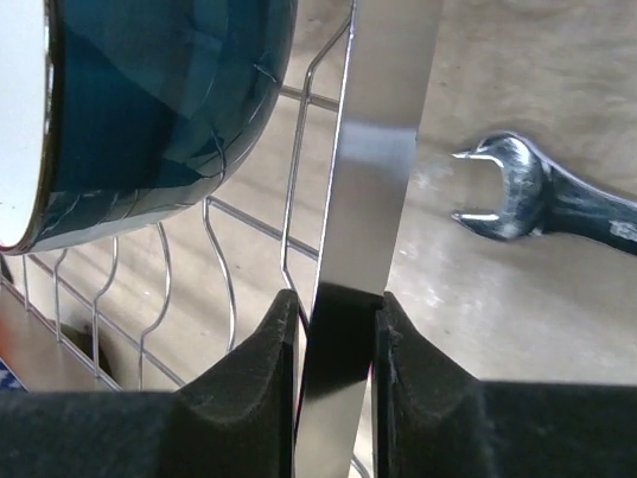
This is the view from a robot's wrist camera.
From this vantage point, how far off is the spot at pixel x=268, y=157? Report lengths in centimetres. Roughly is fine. 22 cm.
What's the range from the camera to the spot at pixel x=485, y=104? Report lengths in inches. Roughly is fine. 6 in.
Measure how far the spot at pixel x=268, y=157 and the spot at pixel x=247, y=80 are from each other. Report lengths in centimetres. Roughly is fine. 10 cm.
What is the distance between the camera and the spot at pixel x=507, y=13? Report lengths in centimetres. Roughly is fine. 14 cm.
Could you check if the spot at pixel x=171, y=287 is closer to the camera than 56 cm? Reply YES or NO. YES.
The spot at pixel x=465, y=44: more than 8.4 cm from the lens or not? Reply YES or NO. YES.
